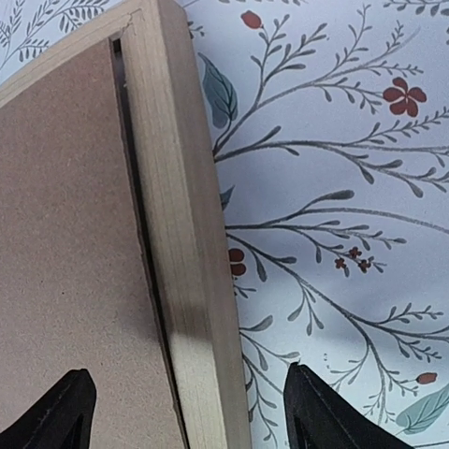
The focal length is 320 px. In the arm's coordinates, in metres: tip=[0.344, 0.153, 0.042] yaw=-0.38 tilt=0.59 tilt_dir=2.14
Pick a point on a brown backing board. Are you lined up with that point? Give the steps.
Brown backing board: pixel (22, 250)
Spot straight below the gripper: (208, 364)
Offset right in the image ≈ -0.097 m
Offset up in the image ≈ 0.035 m
Image right, in the arm's axes = (cos(yaw), sin(yaw)) = (cos(-0.38), sin(-0.38)) = (0.929, -0.371)
Image up, in the arm's axes = (-sin(yaw), cos(yaw)) = (0.371, 0.929)
Move = offset right * image right + offset up * image up = -0.097 * (0.929, -0.371) + 0.035 * (0.371, 0.929) = (-0.077, 0.069) m
New position = tip + move = (0.344, 0.153) + (-0.077, 0.069) = (0.267, 0.222) m
Length of the move = sqrt((-0.077)^2 + 0.069^2) = 0.103 m
Lined up (within 0.02 m)? 0.103 >= 0.02, so no
